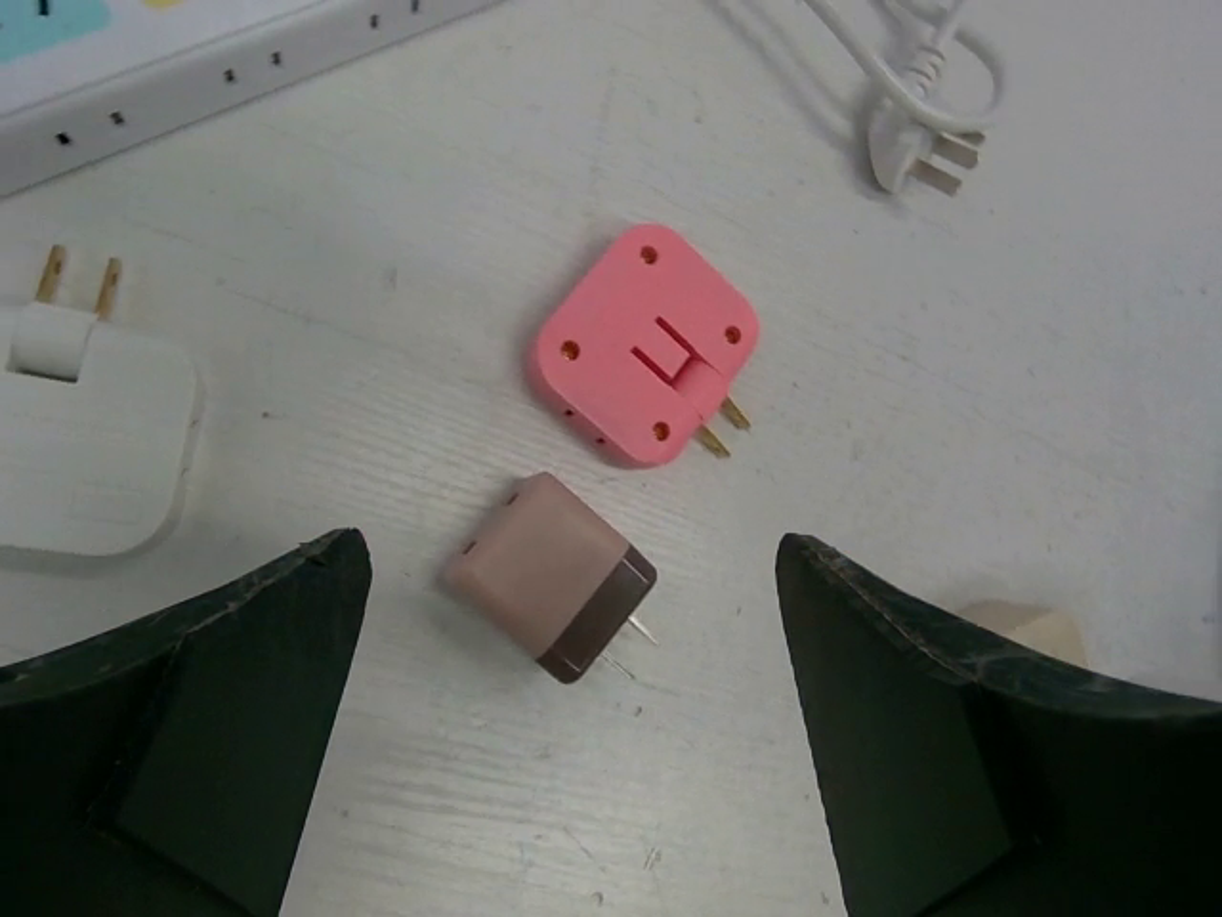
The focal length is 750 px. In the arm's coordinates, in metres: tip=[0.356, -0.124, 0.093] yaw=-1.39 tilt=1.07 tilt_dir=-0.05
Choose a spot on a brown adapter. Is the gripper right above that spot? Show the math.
Brown adapter: at (545, 568)
Going straight down, the gripper lands at: (505, 554)
Offset right in the image: about 0.010 m
Offset up in the image: about -0.004 m
Image right, in the arm's axes = (cos(yaw), sin(yaw)) = (cos(-1.39), sin(-1.39)) = (0.180, -0.984)
Image up, in the arm's axes = (-sin(yaw), cos(yaw)) = (0.984, 0.180)
Move = offset right * image right + offset up * image up = 0.010 * (0.180, -0.984) + (-0.004) * (0.984, 0.180) = (-0.002, -0.011) m
New position = tip + move = (0.356, -0.124) + (-0.002, -0.011) = (0.354, -0.135) m
Length of the move = sqrt((-0.002)^2 + (-0.011)^2) = 0.011 m
Lined up (within 0.02 m)? 0.011 < 0.02, so yes
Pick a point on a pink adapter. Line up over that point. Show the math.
Pink adapter: at (638, 358)
Going straight down, the gripper lands at: (505, 554)
Offset right in the image: about 0.043 m
Offset up in the image: about 0.059 m
Image right, in the arm's axes = (cos(yaw), sin(yaw)) = (cos(-1.39), sin(-1.39)) = (0.180, -0.984)
Image up, in the arm's axes = (-sin(yaw), cos(yaw)) = (0.984, 0.180)
Move = offset right * image right + offset up * image up = 0.043 * (0.180, -0.984) + 0.059 * (0.984, 0.180) = (0.066, -0.032) m
New position = tip + move = (0.356, -0.124) + (0.066, -0.032) = (0.422, -0.156) m
Length of the move = sqrt(0.066^2 + (-0.032)^2) = 0.073 m
Lined up already (within 0.02 m)? 0.073 >= 0.02, so no
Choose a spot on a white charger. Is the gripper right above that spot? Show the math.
White charger: at (100, 400)
Going straight down, the gripper lands at: (505, 554)
Offset right in the image: about -0.096 m
Offset up in the image: about 0.036 m
Image right, in the arm's axes = (cos(yaw), sin(yaw)) = (cos(-1.39), sin(-1.39)) = (0.180, -0.984)
Image up, in the arm's axes = (-sin(yaw), cos(yaw)) = (0.984, 0.180)
Move = offset right * image right + offset up * image up = -0.096 * (0.180, -0.984) + 0.036 * (0.984, 0.180) = (0.018, 0.101) m
New position = tip + move = (0.356, -0.124) + (0.018, 0.101) = (0.374, -0.023) m
Length of the move = sqrt(0.018^2 + 0.101^2) = 0.103 m
Lined up (within 0.02 m)? 0.103 >= 0.02, so no
